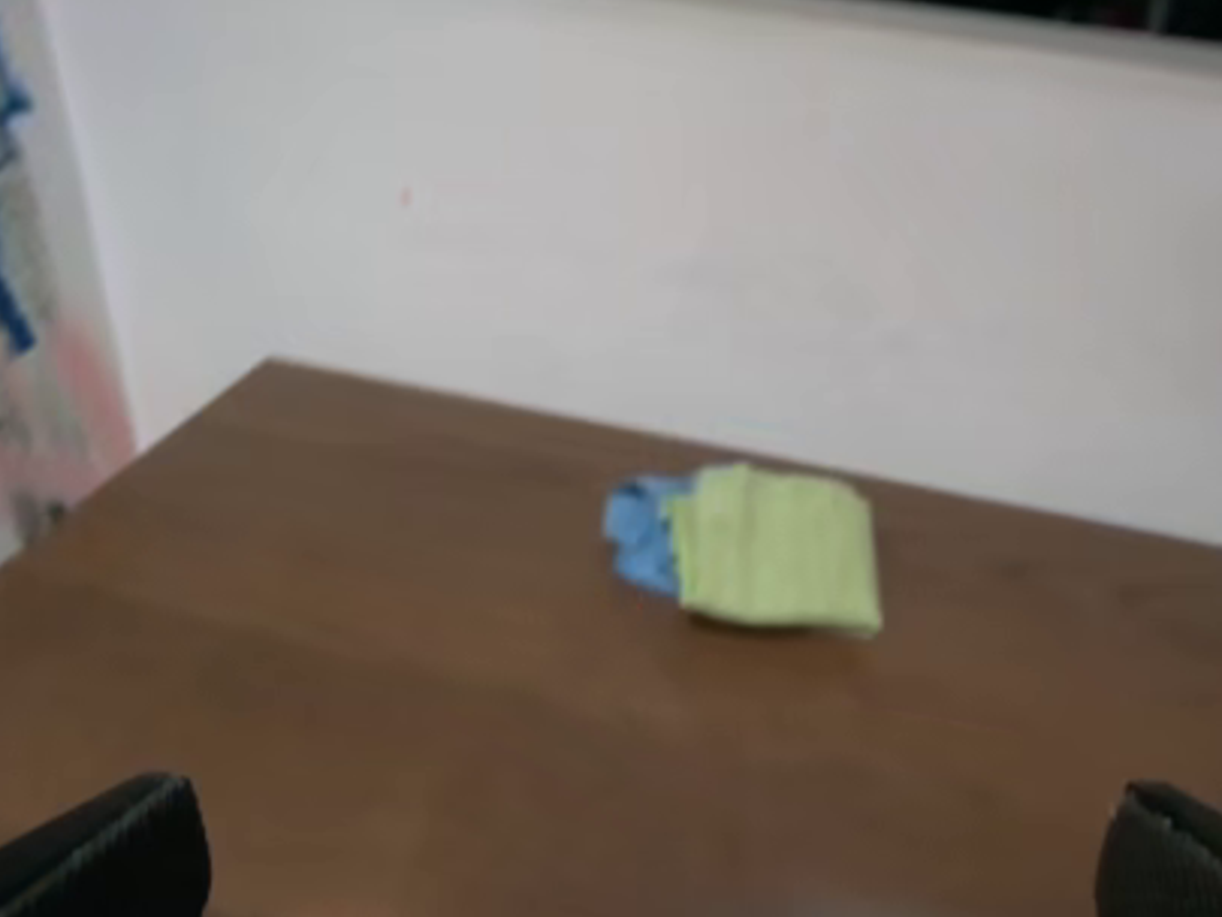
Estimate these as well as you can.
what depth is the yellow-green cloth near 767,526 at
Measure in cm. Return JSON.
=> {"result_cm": 71.9}
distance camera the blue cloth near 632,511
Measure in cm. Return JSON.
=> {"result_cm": 76.5}
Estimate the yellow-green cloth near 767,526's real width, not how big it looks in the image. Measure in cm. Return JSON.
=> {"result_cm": 14.8}
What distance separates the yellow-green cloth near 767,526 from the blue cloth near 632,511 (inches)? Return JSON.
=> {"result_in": 4.3}
